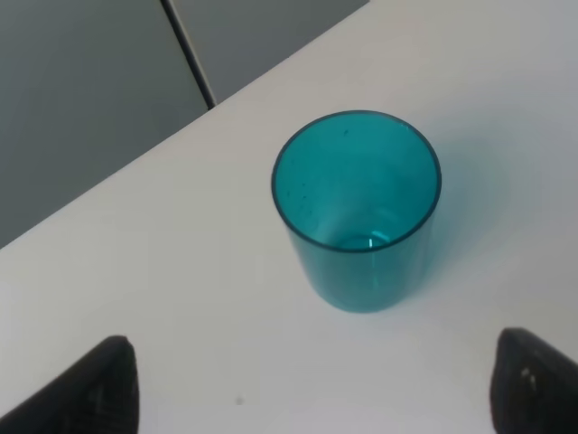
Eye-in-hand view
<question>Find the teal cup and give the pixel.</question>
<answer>(357, 207)</answer>
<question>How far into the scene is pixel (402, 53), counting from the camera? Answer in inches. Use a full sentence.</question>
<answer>From where the picture was taken, pixel (402, 53) is about 14.8 inches away.</answer>
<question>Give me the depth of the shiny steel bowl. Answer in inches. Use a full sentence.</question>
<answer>This photo doesn't show any shiny steel bowl.</answer>
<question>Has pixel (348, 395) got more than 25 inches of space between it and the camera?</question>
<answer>No.</answer>
